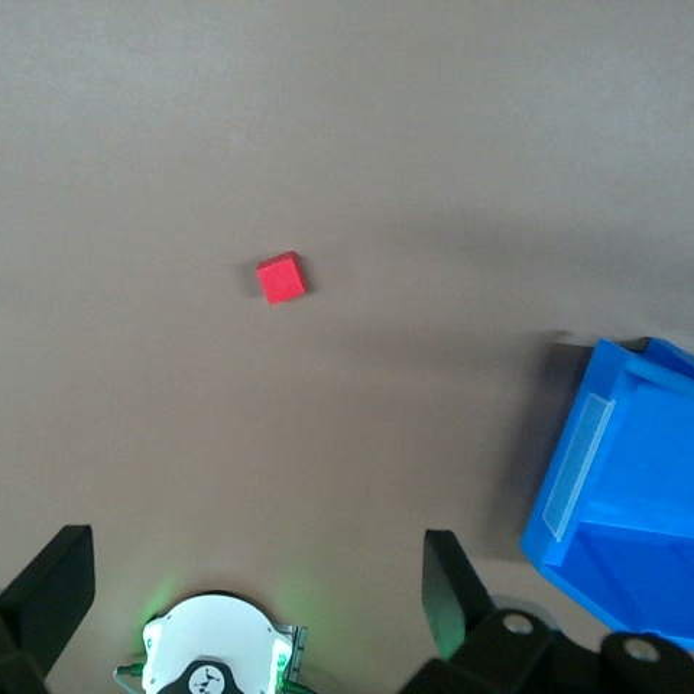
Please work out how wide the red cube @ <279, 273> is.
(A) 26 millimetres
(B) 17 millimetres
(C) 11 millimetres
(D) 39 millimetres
(D) 39 millimetres
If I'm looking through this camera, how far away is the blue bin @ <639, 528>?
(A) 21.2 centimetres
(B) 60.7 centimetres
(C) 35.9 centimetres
(B) 60.7 centimetres
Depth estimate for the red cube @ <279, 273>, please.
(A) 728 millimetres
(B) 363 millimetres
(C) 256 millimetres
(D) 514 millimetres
(D) 514 millimetres
